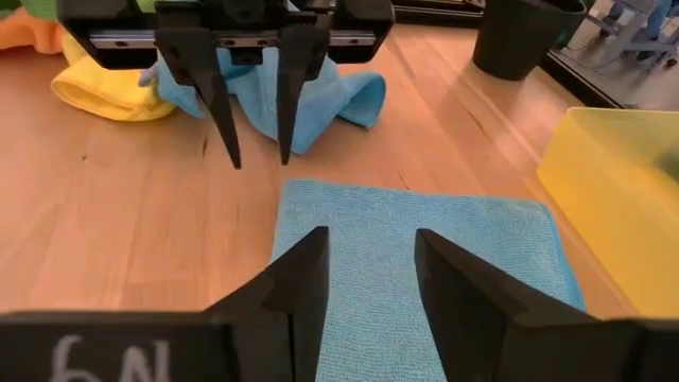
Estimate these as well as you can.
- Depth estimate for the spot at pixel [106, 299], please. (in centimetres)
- 19.5 centimetres
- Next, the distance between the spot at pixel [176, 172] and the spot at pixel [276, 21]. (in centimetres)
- 13.9 centimetres
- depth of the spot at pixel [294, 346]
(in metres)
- 0.070 metres
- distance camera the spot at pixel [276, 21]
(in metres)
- 0.214 metres
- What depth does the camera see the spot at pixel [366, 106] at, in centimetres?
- 35.5 centimetres
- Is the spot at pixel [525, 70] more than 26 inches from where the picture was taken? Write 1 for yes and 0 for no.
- 0
